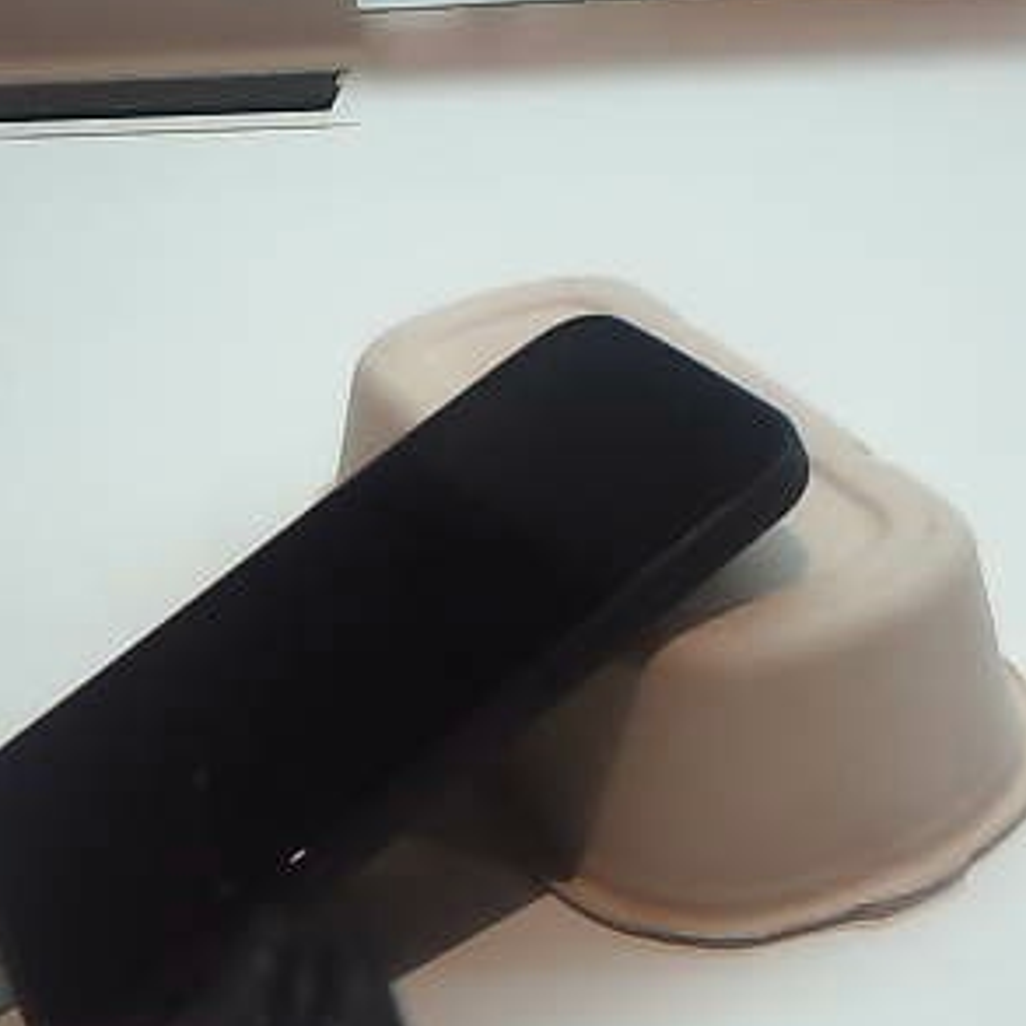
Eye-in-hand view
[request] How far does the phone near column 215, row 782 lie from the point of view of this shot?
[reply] 27.7 cm
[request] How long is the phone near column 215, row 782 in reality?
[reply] 16.4 cm
